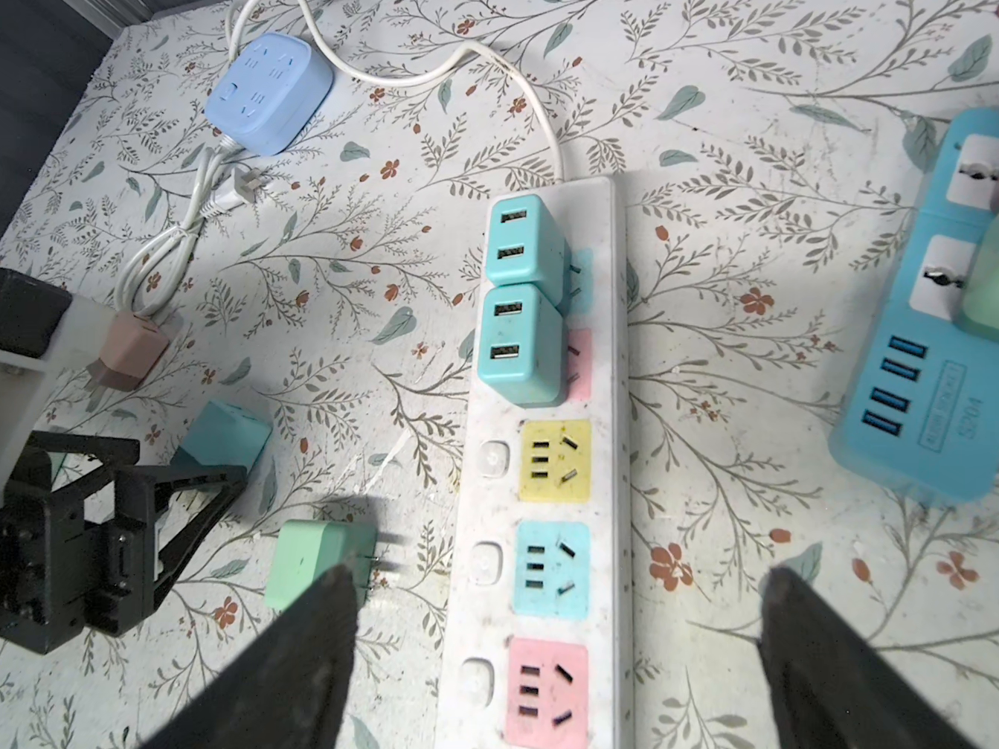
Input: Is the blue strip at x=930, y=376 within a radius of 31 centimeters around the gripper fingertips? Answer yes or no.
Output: yes
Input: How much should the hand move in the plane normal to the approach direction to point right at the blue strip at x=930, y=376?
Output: 14.5 centimeters right, 2.1 centimeters down
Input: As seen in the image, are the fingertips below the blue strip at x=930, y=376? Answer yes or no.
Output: yes
